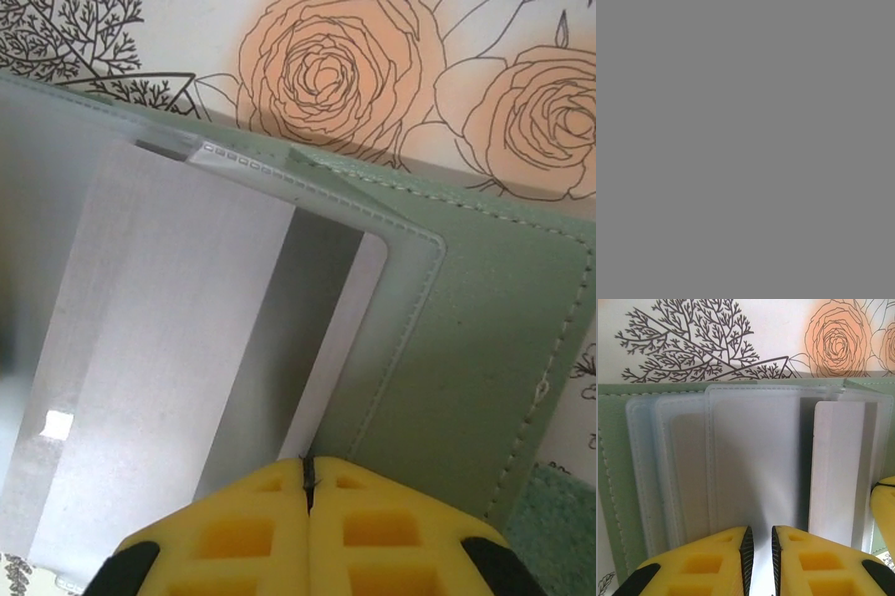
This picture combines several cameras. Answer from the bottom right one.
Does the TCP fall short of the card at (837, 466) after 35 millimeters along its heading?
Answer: nope
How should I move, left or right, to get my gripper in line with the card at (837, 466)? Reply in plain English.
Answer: With respect to the fingers, the card at (837, 466) is located on the right.
